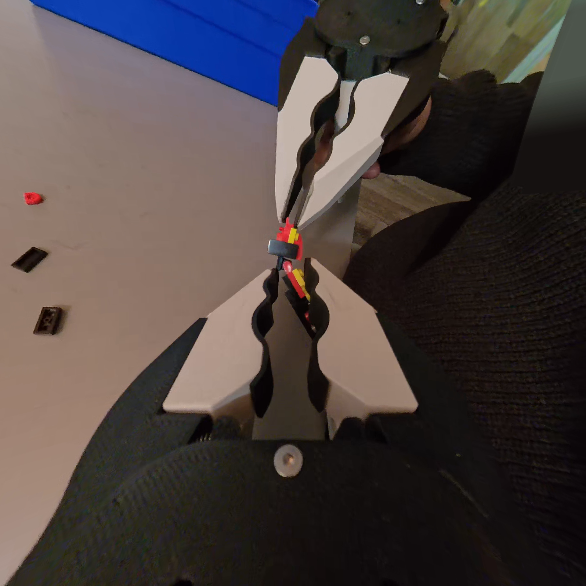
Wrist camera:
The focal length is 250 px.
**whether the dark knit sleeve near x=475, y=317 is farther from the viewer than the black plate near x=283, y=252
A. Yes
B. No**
A. Yes

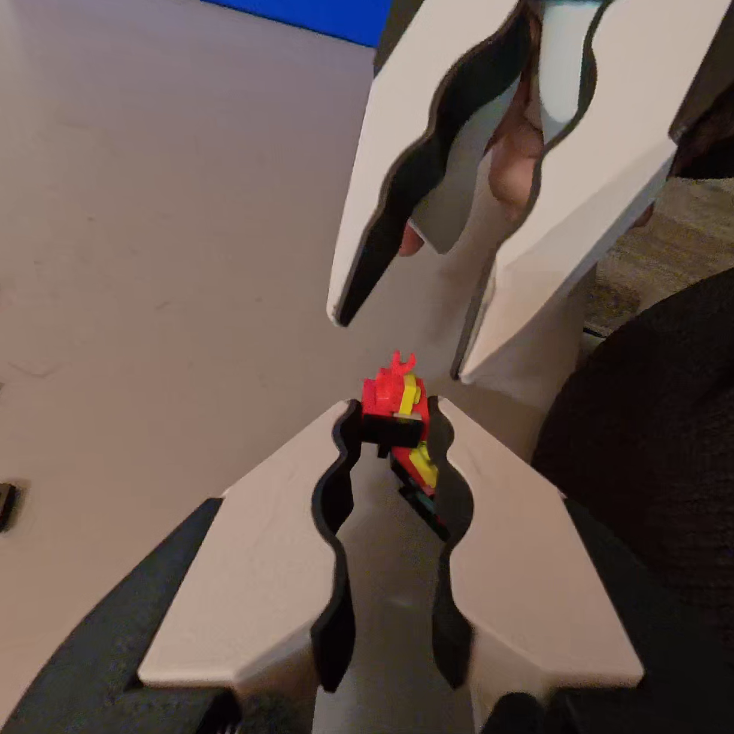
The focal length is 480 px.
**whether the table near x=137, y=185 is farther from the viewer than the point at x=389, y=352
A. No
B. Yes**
B. Yes

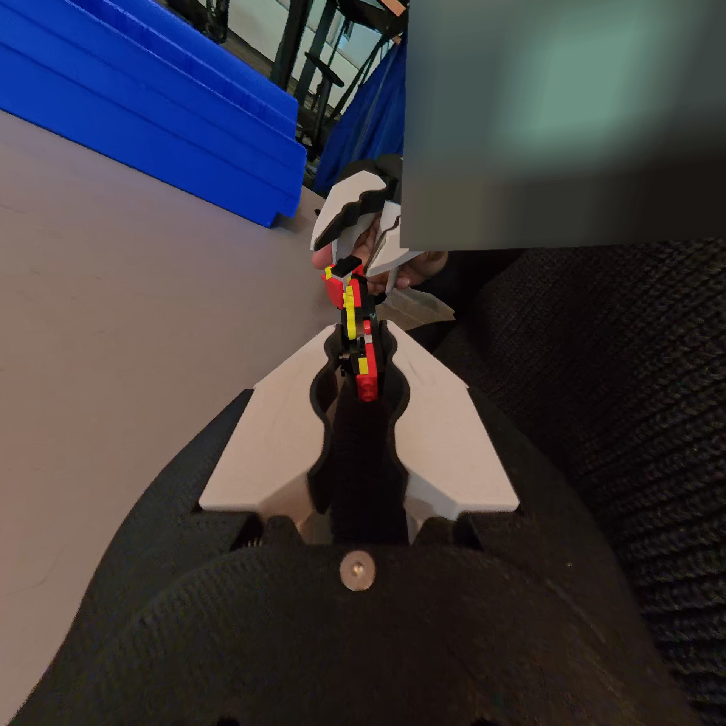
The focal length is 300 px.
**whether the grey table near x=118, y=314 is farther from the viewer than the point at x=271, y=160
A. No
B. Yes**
A. No

